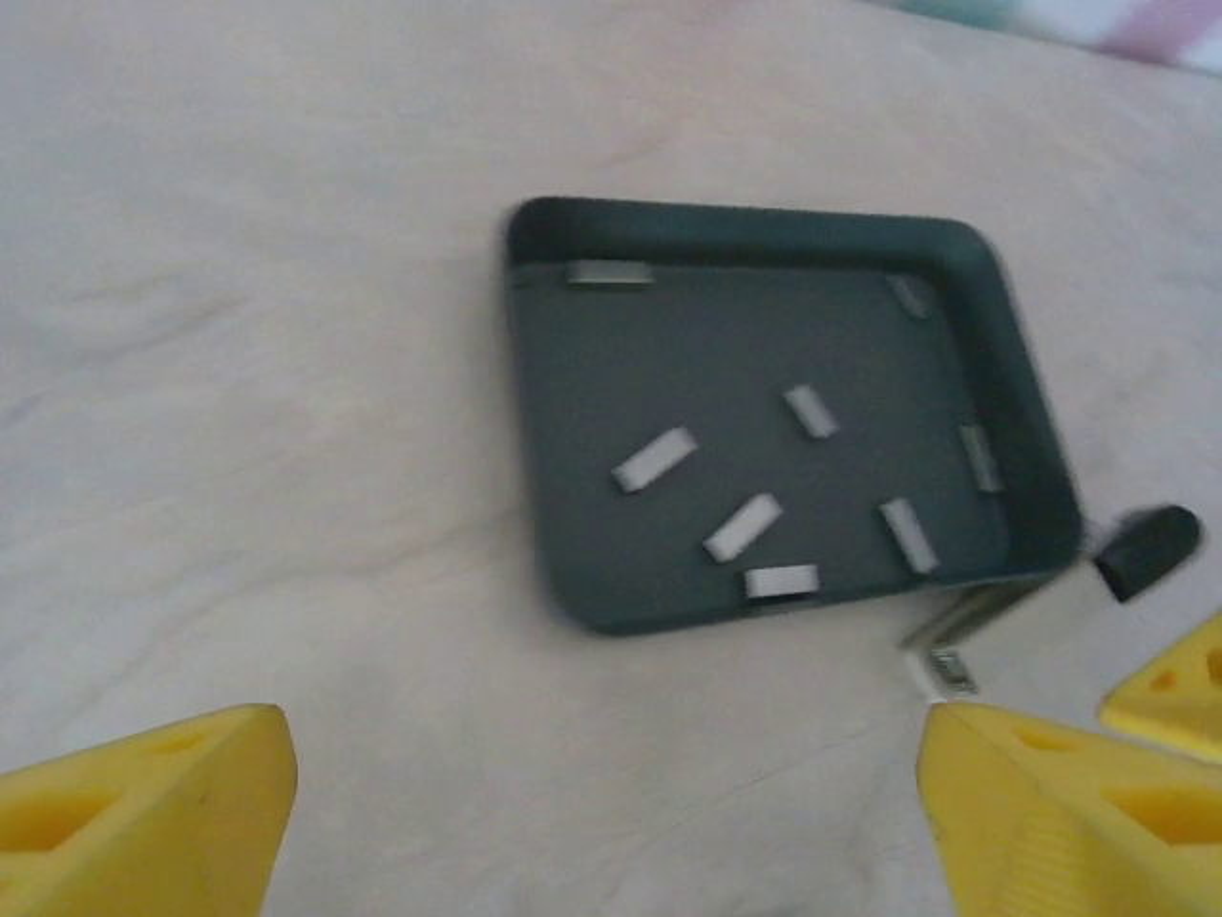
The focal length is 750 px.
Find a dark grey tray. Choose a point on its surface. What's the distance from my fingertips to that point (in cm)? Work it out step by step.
Where the fingertips would meet: pixel (606, 744), depth ~ 9.3 cm
Dark grey tray: pixel (760, 304), depth ~ 38.3 cm
Ahead = object depth - fingertip depth = 38.3 - 9.3 = 29.0 cm
Right of the fingertips ~ 8.1 cm
Down from the fingertips ~ -11.5 cm
Total distance = sqrt(ahead**2 + right**2 + down**2) = sqrt(29.0**2 + 8.1**2 + (-11.5)**2) = 32.2 cm
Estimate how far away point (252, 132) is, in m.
0.329
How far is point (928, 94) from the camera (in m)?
0.478
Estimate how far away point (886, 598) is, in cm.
35.8
